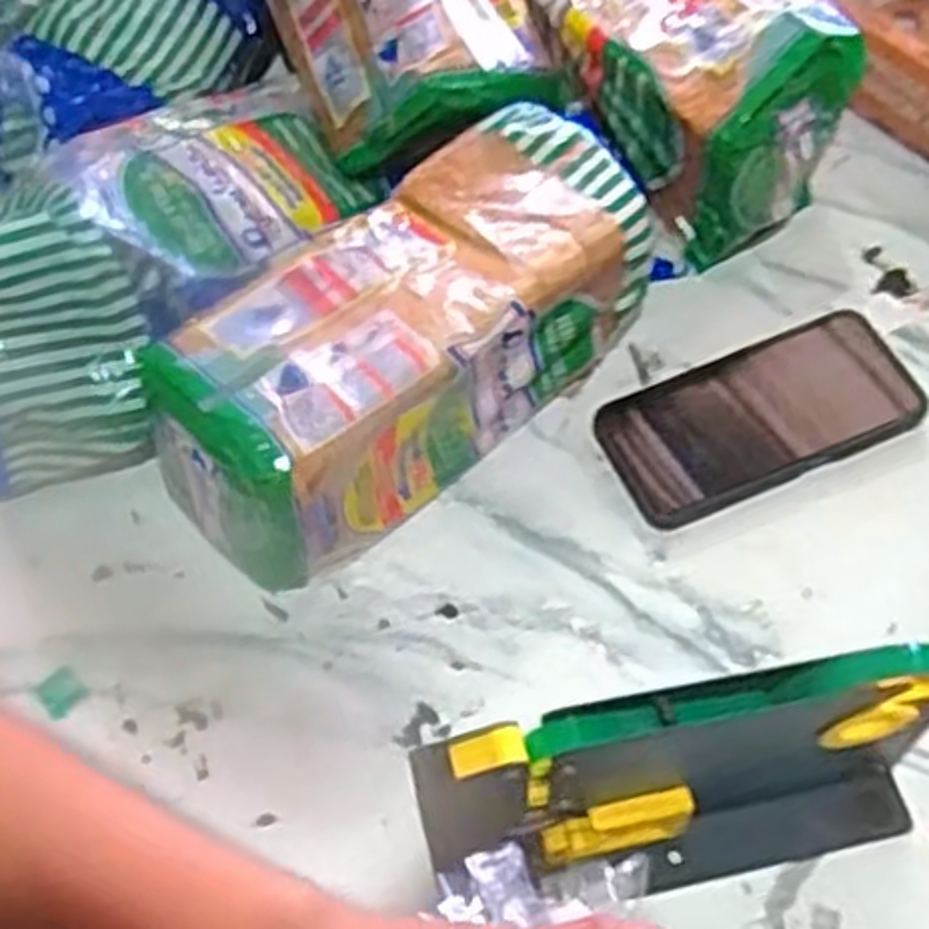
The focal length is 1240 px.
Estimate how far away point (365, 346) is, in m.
0.595
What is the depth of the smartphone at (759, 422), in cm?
66.8
